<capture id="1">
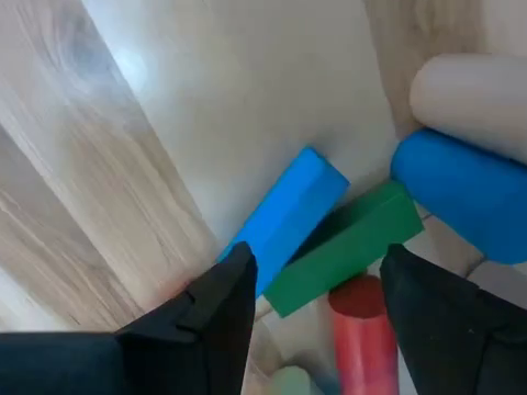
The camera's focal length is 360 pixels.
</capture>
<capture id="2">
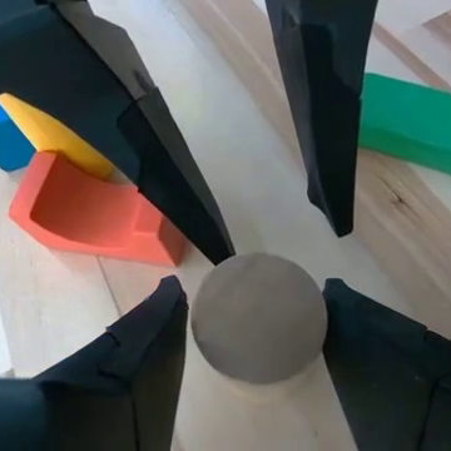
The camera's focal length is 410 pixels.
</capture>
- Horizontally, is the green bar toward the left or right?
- Right
